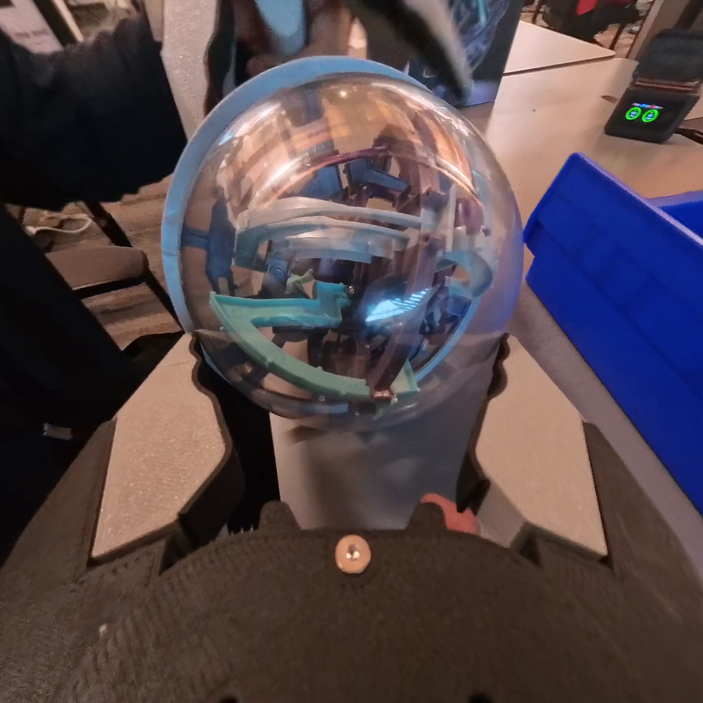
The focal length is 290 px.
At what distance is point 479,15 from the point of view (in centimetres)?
39.1

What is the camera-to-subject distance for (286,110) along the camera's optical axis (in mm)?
96

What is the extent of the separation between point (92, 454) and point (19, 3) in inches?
28.42

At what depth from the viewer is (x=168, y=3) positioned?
0.132m

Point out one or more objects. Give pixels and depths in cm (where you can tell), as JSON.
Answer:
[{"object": "bench", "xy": [532, 148], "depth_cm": 39.2}, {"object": "blue bin", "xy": [624, 274], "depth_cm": 16.6}, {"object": "clear maze ball", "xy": [342, 243]}]

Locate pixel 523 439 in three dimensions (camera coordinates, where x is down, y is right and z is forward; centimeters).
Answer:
(2.3, 4.4, 7.6)

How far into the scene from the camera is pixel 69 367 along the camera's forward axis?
266mm

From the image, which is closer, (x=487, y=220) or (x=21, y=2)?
(x=487, y=220)

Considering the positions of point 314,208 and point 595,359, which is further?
point 595,359

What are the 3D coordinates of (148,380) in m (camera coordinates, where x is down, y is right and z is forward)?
(0.009, -0.065, 0.094)

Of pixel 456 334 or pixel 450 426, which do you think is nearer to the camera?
pixel 456 334

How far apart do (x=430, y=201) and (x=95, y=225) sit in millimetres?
2273

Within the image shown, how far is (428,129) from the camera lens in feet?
0.325

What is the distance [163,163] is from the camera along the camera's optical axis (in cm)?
28.5

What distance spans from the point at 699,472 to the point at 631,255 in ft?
0.388

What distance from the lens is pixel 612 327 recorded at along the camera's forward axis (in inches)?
7.19

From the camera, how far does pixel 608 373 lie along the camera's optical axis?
0.640 ft

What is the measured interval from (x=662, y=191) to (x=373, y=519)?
456 mm
